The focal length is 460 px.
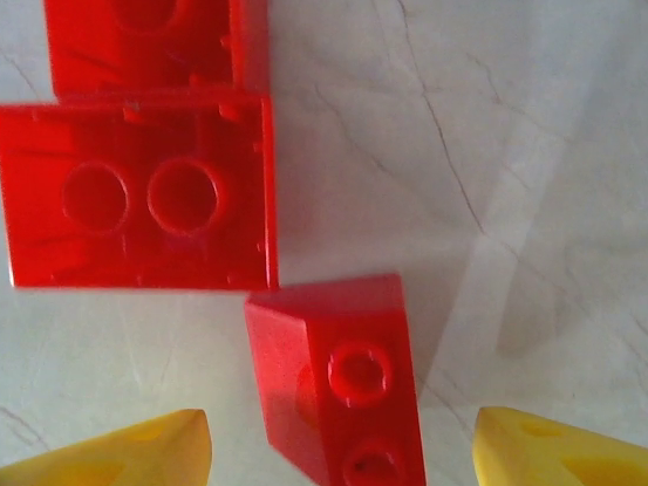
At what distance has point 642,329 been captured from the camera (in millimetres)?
92

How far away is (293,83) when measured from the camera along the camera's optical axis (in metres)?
0.094

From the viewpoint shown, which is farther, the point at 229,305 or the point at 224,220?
the point at 229,305

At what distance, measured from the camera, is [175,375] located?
0.106 m

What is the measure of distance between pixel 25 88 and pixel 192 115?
5.1cm

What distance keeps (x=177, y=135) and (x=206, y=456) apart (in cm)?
6.2

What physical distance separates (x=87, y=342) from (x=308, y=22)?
0.087 meters

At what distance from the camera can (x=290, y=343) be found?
2.96 inches

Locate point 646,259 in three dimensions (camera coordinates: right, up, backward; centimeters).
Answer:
(6.4, -0.3, -9.0)

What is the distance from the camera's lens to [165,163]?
7.7 centimetres

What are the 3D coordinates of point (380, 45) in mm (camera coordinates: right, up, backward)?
(11, 39, -91)

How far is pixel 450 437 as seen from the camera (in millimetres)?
100

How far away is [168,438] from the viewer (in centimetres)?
7.6

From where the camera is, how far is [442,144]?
0.092m

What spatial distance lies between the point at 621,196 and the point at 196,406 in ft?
0.334

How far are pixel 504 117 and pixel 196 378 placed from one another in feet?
0.285

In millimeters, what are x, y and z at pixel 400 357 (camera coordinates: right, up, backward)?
(11, -17, -68)

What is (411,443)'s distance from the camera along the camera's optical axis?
69 mm

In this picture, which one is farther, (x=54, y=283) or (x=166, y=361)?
(x=166, y=361)

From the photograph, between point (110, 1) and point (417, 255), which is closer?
point (110, 1)

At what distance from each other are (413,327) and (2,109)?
0.085 metres
